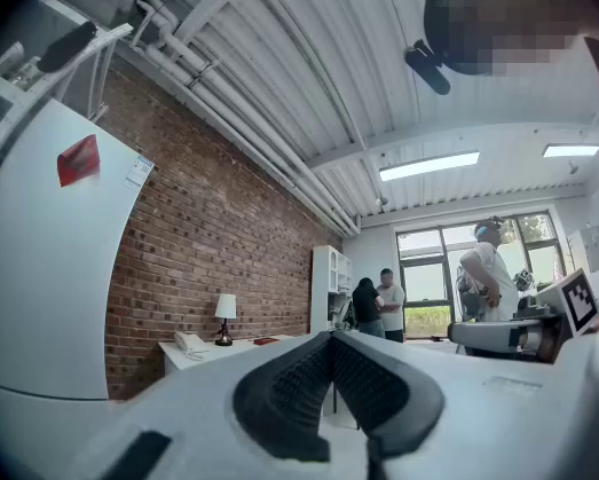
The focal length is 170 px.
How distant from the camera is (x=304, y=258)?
2.442m

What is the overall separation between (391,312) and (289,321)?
4.890 ft

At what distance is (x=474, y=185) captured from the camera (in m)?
1.991

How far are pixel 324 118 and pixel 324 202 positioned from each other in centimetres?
118.0

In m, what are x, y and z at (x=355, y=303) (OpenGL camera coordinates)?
(0.748, -0.857, -2.159)

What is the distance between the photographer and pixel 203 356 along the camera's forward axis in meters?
0.823

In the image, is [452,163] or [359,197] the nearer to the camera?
[452,163]

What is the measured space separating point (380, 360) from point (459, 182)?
340.0 cm

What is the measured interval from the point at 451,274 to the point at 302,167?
122.64 inches

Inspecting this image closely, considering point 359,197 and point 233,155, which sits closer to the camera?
point 233,155

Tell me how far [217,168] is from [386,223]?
3.122 meters

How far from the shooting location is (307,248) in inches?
100.84

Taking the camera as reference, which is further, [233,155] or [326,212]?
[326,212]

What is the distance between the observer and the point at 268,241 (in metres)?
1.943

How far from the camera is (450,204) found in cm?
246.2

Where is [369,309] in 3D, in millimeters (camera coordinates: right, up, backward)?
(885, -903, -1994)

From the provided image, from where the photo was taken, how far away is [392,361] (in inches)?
2.42

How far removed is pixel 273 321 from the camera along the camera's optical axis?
1762 millimetres

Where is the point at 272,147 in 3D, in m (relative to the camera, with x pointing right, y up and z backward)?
(-0.341, 1.091, -1.930)

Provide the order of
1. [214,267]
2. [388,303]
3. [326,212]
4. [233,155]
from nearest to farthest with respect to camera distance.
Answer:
[214,267]
[233,155]
[388,303]
[326,212]

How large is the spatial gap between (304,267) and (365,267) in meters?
1.502

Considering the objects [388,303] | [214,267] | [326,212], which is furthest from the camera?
[326,212]

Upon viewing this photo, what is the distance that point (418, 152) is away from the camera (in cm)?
187.4
